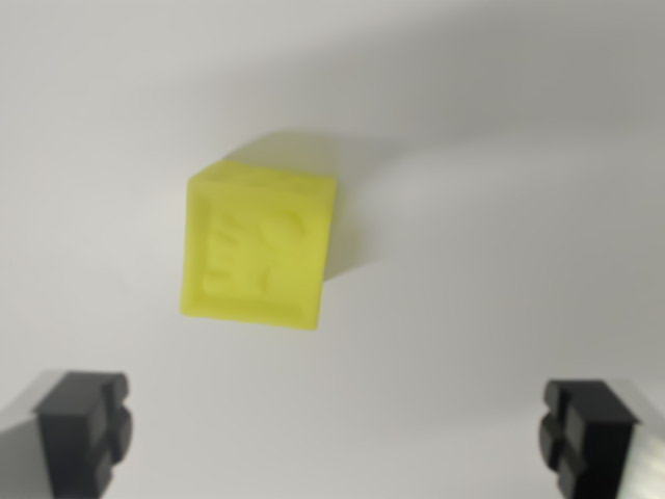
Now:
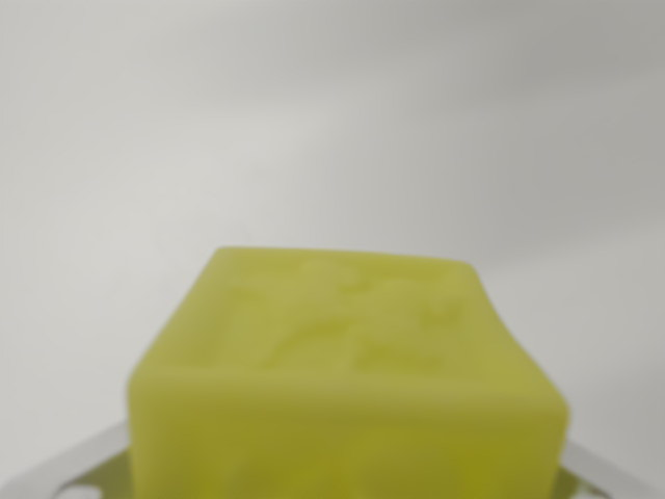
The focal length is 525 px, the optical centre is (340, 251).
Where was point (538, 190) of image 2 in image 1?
[540, 255]
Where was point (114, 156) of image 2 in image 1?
out of view
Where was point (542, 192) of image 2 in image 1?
[546, 259]
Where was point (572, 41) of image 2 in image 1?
[603, 46]
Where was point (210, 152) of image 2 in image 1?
[71, 165]
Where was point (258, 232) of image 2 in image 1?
[139, 284]
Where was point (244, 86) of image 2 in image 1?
[122, 74]
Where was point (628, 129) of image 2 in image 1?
out of view
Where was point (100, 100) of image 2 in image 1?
out of view
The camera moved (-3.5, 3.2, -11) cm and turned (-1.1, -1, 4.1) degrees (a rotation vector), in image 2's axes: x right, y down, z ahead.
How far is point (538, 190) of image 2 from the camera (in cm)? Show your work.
Match in image 1: (540, 255)
Lens distortion: small
Corrected for the turn = (540, 255) rotated by (1.1, 1, -4.1) degrees = (550, 230)
Parallax in y = 230 - 190 = 40 px
Pixels from centre = 230 - 251 = -21 px
Depth = (focal length · move down - pixels from centre · move ahead) / parallax = (525 · 3.2 - (-21) · (-11)) / 40 = (1680 - 231) / 40 = 1449 / 40 = 36.2 cm
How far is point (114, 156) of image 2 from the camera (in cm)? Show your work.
Match in image 1: out of view, so can't triangulate
Depth ≈ 36.0 cm
